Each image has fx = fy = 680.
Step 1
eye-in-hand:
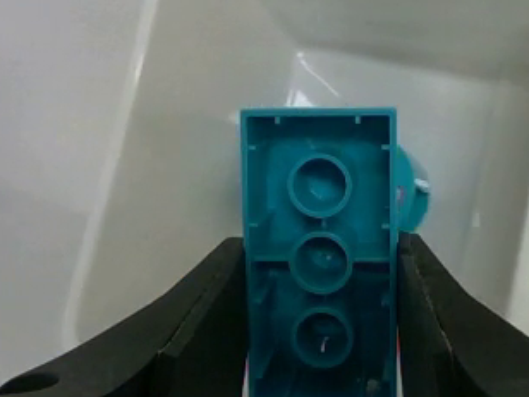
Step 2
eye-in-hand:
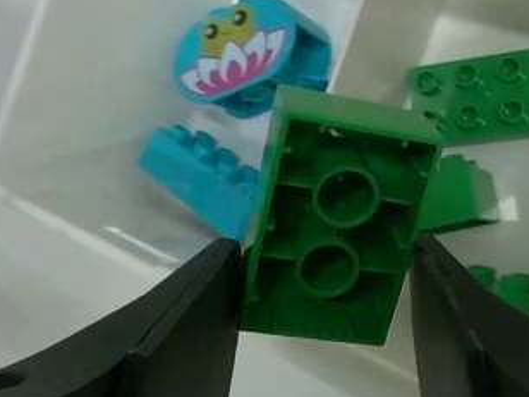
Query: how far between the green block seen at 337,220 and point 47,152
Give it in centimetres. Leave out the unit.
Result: 18.2
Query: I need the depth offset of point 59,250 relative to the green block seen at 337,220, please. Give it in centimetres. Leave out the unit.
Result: 24.7
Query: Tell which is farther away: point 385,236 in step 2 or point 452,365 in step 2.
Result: point 385,236 in step 2
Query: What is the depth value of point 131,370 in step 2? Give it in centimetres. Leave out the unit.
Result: 8.3
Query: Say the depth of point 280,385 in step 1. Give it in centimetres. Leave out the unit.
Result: 14.7
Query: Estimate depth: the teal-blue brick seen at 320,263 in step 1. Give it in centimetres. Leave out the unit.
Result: 14.6
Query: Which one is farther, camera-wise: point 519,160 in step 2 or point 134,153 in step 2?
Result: point 134,153 in step 2
